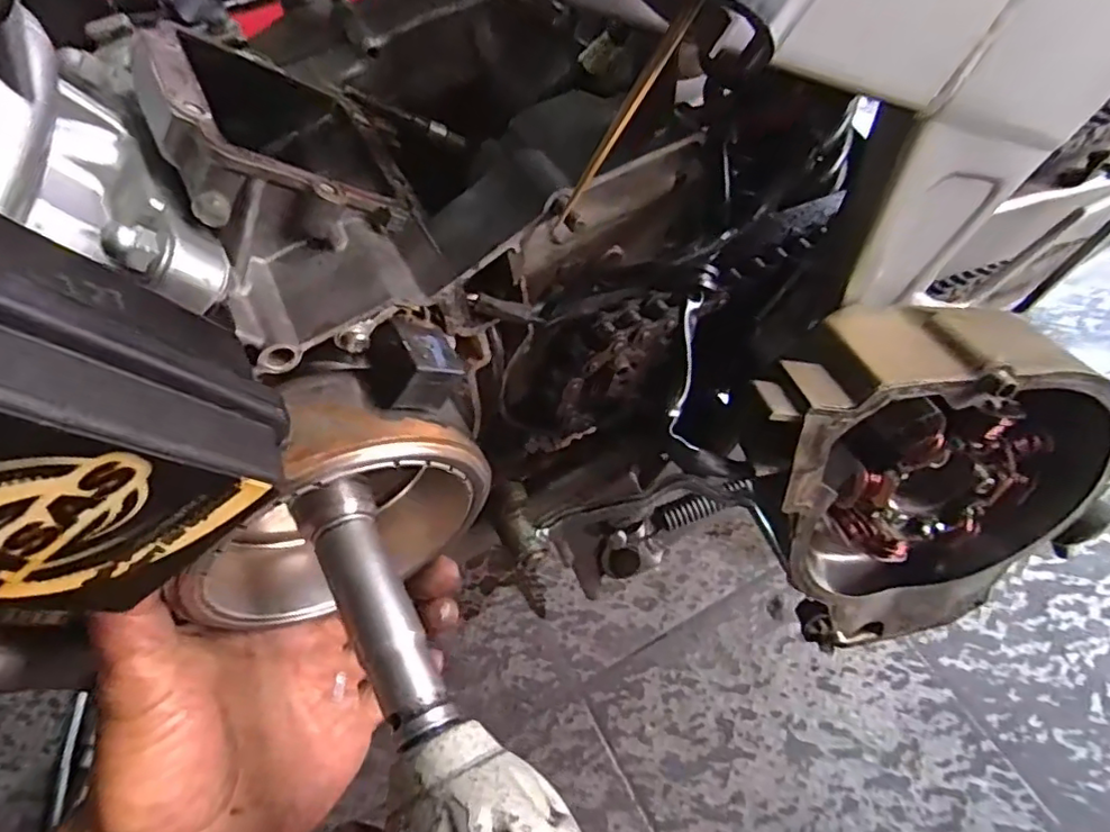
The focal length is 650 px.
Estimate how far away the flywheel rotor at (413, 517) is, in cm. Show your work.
Edges: (352, 378), (203, 626)
Physical size ~ 10.9 cm
Size in pixels = sqrt((352 - 203)**2 + (626 - 378)**2) = 289 px
Distance = focal length * physical size / size in pixels = 650 * 10.9 / 289 = 24.5 cm
